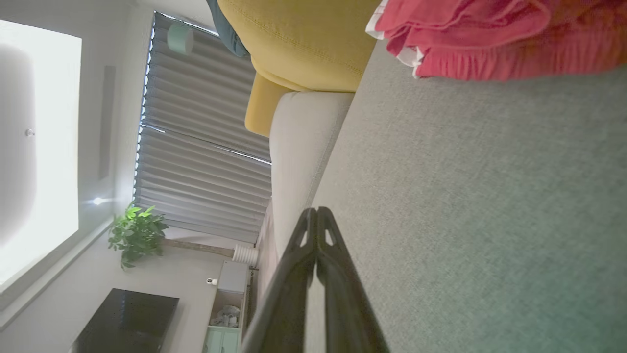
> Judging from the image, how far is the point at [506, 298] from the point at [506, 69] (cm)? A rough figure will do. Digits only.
11
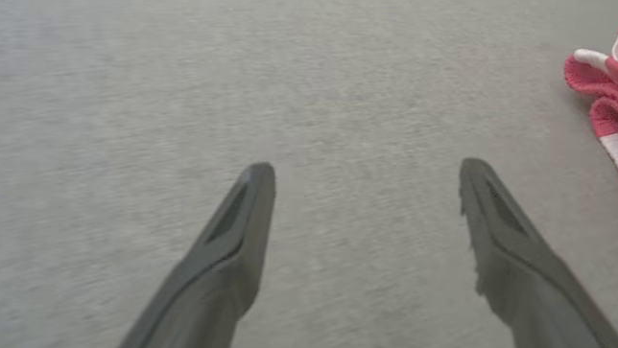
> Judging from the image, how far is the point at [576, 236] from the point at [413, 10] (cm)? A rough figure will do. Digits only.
16
